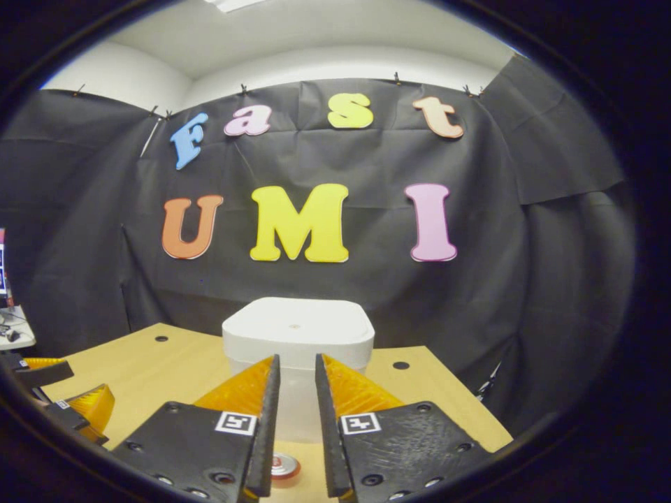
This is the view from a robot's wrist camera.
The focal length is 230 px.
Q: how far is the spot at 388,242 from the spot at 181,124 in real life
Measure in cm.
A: 129.4 cm
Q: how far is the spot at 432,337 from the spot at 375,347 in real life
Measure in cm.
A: 22.8 cm
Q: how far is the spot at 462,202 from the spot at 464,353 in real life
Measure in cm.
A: 66.1 cm
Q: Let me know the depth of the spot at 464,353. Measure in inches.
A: 27.8 in, roughly.
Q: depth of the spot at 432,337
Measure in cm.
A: It's about 74.7 cm away.
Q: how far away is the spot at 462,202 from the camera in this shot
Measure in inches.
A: Depth: 28.0 in.
